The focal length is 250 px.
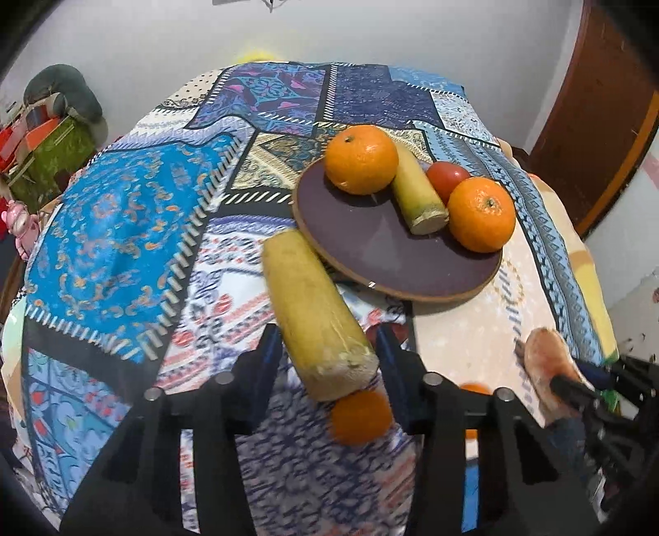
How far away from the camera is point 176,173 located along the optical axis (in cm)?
22.1

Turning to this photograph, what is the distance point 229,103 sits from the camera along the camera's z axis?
28.5 cm

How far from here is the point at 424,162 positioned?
0.264 metres

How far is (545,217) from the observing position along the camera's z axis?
251mm

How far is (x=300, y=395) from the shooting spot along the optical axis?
0.136m

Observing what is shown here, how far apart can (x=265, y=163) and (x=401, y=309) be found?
0.200 meters

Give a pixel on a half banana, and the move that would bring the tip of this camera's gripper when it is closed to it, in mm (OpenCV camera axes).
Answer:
(416, 194), offset (71, -94, 65)

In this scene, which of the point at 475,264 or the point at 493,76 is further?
the point at 493,76

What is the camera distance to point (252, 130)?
27.9 cm

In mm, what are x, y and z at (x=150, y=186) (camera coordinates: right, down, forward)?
(-177, -79, 195)

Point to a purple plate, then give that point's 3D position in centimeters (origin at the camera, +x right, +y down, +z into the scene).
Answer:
[371, 248], at (3.2, -1.4, 19.4)

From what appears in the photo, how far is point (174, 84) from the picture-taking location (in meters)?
0.810

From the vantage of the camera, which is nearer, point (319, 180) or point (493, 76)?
point (319, 180)

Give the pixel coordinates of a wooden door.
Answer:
(597, 124)

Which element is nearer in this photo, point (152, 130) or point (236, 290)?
point (236, 290)

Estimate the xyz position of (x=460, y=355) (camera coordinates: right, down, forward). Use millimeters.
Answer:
(90, 62, 152)

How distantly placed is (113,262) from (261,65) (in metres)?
0.473

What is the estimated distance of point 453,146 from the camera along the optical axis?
326mm

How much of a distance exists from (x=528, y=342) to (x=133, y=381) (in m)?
0.279

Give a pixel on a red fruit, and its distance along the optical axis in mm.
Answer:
(447,177), 207 mm

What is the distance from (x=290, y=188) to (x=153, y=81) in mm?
1264
